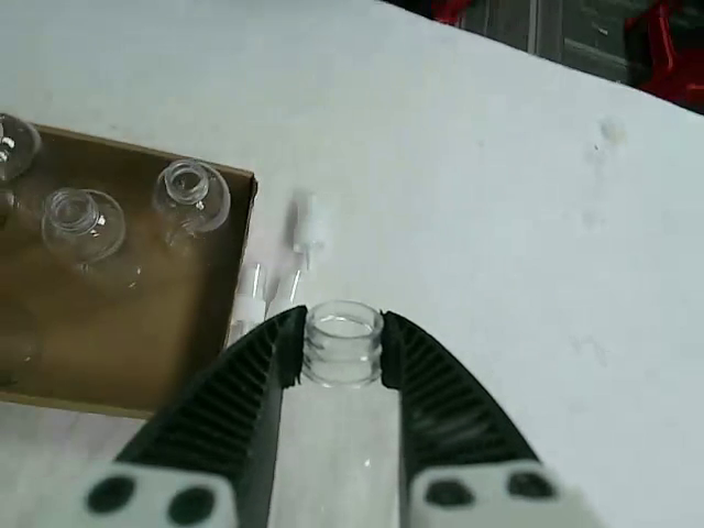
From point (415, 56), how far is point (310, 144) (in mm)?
142

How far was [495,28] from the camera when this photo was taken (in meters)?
1.362

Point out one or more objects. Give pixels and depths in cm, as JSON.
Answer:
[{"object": "uncapped bottle", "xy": [343, 344], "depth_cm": 13.0}]

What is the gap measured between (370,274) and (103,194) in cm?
19.5

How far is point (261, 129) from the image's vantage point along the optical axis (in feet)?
1.290

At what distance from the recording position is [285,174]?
0.384m

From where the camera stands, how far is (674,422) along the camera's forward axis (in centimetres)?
39.5

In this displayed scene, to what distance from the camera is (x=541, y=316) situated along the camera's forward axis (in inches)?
15.46

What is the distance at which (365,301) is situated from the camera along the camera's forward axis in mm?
362

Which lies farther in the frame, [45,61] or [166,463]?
[45,61]

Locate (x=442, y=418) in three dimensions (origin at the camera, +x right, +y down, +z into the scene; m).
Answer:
(0.015, 0.029, 0.095)

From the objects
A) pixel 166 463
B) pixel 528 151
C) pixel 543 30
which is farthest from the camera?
pixel 543 30

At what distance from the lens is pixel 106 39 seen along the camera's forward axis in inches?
15.12

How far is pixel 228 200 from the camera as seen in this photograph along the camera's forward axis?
0.318 metres

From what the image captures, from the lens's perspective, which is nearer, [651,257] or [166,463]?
[166,463]

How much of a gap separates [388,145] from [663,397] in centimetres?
30.3

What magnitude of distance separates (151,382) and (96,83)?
8.89 inches

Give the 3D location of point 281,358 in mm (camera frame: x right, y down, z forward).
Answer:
(-20, 23, 119)
